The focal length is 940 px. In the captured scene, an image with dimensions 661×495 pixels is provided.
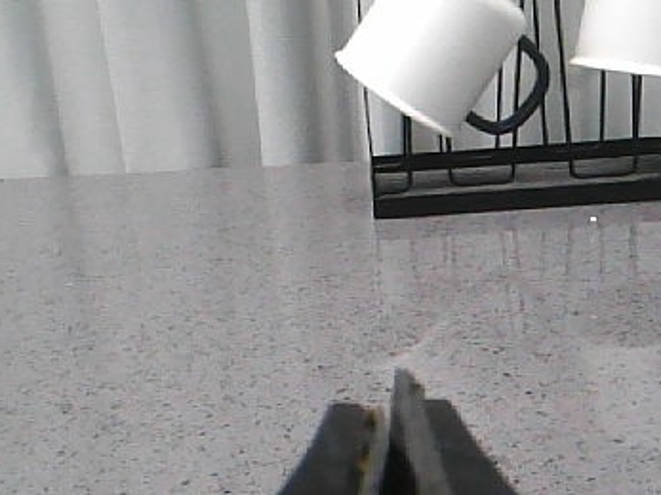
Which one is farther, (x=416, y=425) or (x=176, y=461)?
(x=176, y=461)

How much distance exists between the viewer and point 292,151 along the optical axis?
30.08 inches

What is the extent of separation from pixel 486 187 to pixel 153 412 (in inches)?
12.49

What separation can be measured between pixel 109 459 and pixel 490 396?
143 mm

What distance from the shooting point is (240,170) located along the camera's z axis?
2.498ft

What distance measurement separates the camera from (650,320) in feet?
1.371

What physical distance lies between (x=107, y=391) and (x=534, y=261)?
23.6cm

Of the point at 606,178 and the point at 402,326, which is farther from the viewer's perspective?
the point at 606,178

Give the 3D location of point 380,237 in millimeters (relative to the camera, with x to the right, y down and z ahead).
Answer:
(30, -6, 565)

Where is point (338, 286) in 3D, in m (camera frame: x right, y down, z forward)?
(0.004, 0.020, 0.491)

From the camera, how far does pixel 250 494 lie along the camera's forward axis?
312 millimetres

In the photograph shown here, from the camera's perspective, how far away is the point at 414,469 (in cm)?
9.3

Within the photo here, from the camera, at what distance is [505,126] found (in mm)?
590

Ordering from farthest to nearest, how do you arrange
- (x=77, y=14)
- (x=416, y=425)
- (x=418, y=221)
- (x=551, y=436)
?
(x=77, y=14) > (x=418, y=221) > (x=551, y=436) > (x=416, y=425)

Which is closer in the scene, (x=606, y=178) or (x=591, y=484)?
(x=591, y=484)

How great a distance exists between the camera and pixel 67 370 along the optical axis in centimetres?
41.8

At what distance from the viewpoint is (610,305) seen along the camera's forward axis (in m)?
0.438

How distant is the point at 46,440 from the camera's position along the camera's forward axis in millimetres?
359

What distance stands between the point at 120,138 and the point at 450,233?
326 mm

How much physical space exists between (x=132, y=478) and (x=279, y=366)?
9.3 centimetres

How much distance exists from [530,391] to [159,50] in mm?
485

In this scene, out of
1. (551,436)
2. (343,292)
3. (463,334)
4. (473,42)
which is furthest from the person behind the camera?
(473,42)

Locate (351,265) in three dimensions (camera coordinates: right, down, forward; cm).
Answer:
(1.2, 1.0, 52.2)
